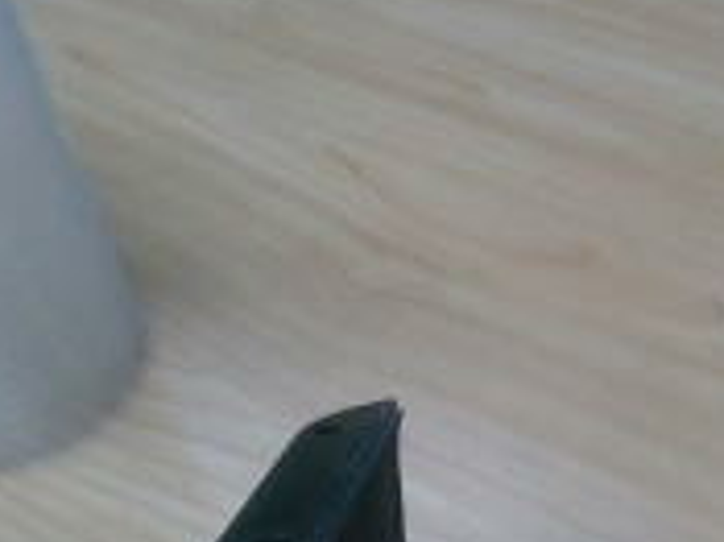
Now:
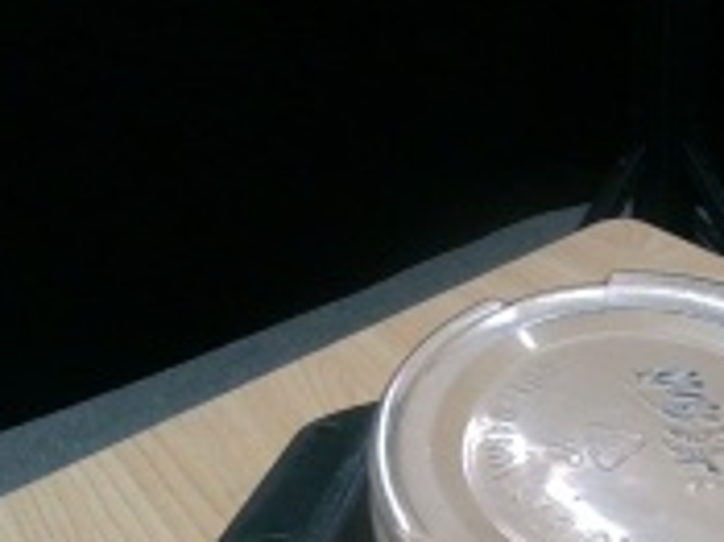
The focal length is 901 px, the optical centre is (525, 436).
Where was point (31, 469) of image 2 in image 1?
out of view
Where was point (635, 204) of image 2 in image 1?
out of view
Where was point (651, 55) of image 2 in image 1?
out of view
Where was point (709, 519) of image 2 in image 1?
out of view
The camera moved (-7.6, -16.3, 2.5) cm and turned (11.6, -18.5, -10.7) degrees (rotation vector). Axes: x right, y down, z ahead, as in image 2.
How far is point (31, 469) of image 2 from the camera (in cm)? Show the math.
Match in image 1: out of view, so can't triangulate
Depth: about 129.0 cm
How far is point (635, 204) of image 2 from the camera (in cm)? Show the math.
Match in image 1: out of view, so can't triangulate
Depth: about 158.6 cm
